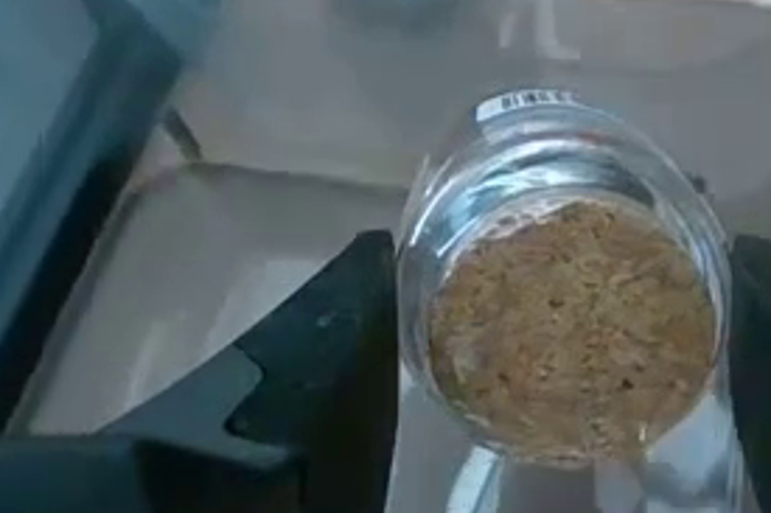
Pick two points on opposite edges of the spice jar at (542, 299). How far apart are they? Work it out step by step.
Actual span ≈ 3.9 cm
Opposite edges: (441, 400), (675, 167)
Span in pixels = √((675 - 441)² + (400 - 167)²) = 330 px
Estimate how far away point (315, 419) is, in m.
0.065
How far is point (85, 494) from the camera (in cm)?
3.5
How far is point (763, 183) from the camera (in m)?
0.195
